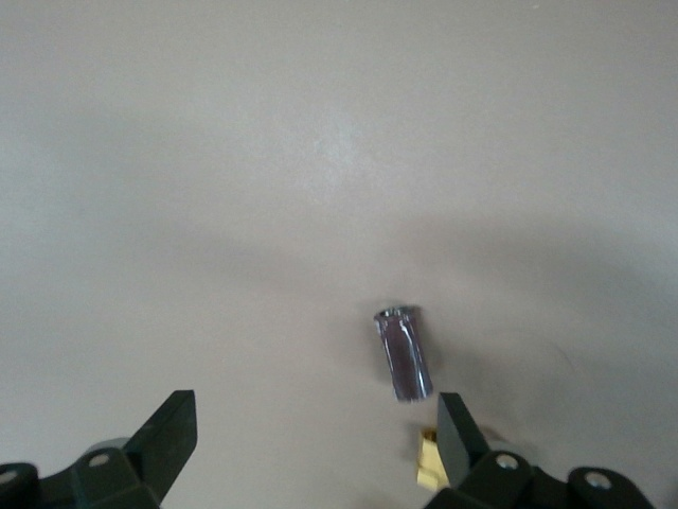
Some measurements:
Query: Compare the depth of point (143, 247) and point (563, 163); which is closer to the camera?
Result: Point (563, 163).
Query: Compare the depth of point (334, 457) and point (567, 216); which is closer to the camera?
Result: Point (567, 216).
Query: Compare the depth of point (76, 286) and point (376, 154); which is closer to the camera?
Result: Point (376, 154).
